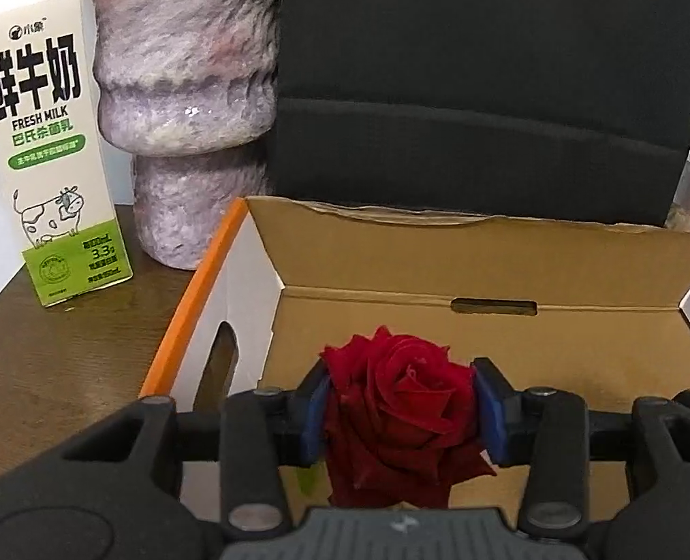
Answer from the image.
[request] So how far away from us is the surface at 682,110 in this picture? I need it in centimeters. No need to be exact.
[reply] about 24 cm
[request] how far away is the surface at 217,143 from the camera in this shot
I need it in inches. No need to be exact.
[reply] about 11 in
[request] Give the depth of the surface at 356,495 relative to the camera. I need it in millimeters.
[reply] about 129 mm
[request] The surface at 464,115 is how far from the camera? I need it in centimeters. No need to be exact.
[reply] about 27 cm
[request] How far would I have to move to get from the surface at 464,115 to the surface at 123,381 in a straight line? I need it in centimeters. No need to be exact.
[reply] about 25 cm
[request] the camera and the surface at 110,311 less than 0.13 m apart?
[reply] no
